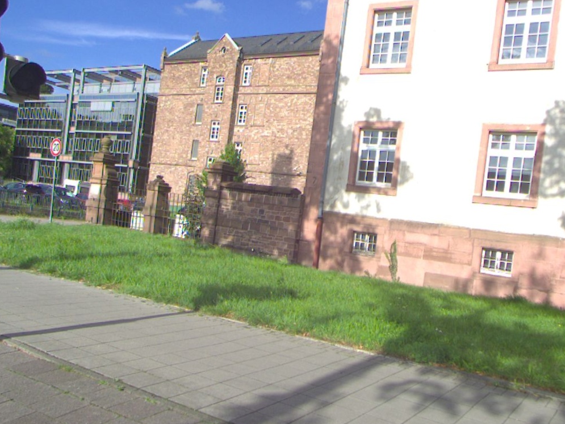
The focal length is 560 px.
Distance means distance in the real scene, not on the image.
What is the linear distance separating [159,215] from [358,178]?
7.92 m

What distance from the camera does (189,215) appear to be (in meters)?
20.3

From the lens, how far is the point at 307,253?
1702cm

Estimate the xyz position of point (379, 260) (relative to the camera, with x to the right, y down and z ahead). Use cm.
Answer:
(274, 132, 1565)

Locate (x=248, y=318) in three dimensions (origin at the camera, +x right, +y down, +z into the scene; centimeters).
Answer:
(-44, 133, 728)

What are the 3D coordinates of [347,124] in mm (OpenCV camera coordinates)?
(1937, -2474, 16652)

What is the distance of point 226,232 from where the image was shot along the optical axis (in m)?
18.6

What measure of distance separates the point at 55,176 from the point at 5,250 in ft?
231

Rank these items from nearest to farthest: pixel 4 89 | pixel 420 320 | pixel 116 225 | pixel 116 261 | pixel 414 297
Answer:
1. pixel 4 89
2. pixel 420 320
3. pixel 414 297
4. pixel 116 261
5. pixel 116 225

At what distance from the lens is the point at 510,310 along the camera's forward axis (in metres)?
10.3

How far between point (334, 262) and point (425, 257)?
2818 millimetres

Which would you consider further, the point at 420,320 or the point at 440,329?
the point at 420,320

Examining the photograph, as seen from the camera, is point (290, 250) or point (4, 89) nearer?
point (4, 89)

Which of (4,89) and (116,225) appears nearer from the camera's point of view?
(4,89)

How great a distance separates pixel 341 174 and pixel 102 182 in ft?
34.5

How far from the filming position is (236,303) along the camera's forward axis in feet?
25.3

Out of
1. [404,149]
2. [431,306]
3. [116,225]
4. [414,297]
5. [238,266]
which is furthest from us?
[116,225]

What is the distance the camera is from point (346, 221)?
16298mm

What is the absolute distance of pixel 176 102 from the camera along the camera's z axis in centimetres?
6506

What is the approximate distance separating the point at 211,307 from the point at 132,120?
6446 centimetres

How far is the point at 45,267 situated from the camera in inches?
383

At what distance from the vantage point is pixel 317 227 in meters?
16.9

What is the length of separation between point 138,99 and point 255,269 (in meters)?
61.2
